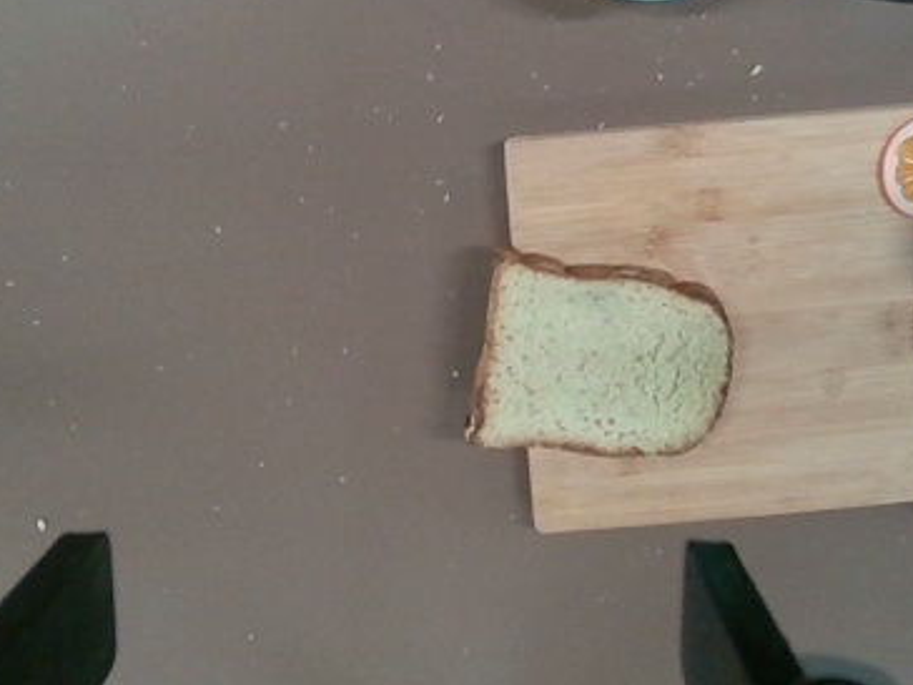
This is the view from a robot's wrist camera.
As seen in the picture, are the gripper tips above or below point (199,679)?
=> Above.
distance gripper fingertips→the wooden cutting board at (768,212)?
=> 42.0 cm.
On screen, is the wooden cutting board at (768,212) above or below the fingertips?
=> Above.
